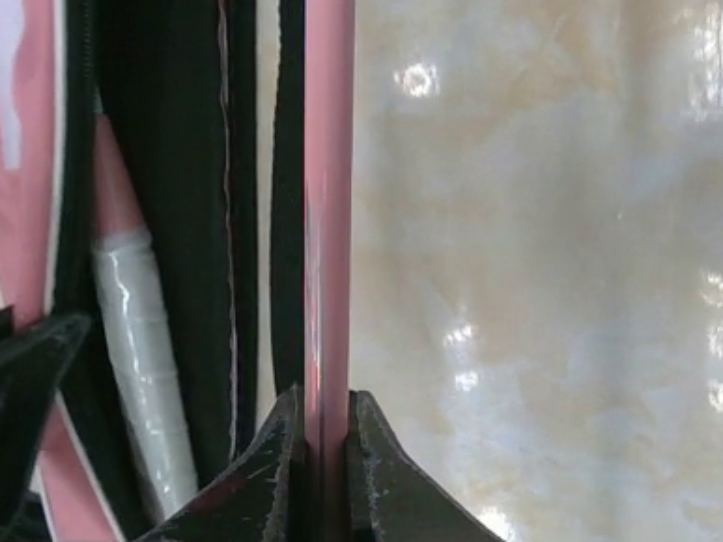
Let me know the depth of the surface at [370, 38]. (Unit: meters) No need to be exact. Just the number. 0.21
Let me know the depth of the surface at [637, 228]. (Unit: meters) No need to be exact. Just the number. 0.19
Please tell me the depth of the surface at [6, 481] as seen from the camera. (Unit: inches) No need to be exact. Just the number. 10
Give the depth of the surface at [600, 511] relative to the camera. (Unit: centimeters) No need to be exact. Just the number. 22
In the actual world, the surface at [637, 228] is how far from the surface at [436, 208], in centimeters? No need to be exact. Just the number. 6
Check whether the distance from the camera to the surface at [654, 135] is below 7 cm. No
